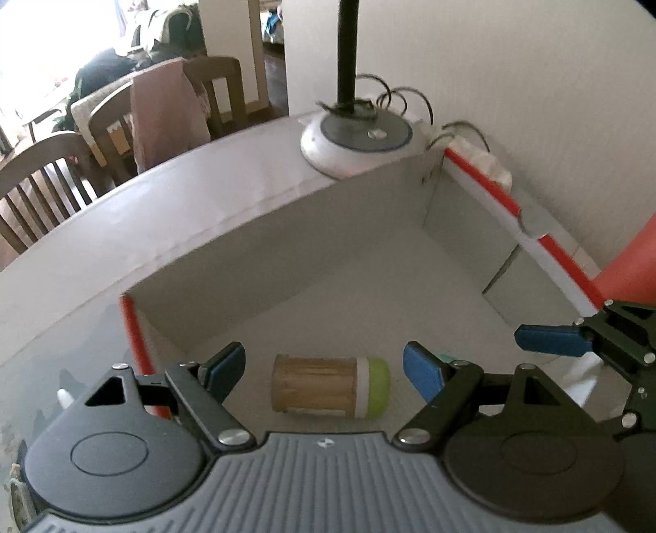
> Estimate how far the white cardboard box located at column 287, row 246 lies from the grey table located at column 82, row 267 in the physical scene.
A) 28.0 cm
B) 221.8 cm
C) 55.8 cm
D) 111.3 cm
A
> The toothpick jar located at column 330, row 386 is how far from the camera?
A) 18.8 cm
B) 39.1 cm
A
> How far is pixel column 261, row 333 from me, looking through this camera?
A) 24.6 cm
B) 46.0 cm
A
> The grey table located at column 82, row 267 is how far from the camera?
A) 28.8 cm
B) 40.8 cm
A
> Please compare the white cardboard box located at column 287, row 246 and pixel column 543, row 77 and say which is nearer to the camera.
A) pixel column 543, row 77
B) the white cardboard box located at column 287, row 246
B
> Range to pixel column 566, row 297?
A) 68.9 cm
B) 34.5 cm
C) 8.7 cm
D) 17.3 cm
D
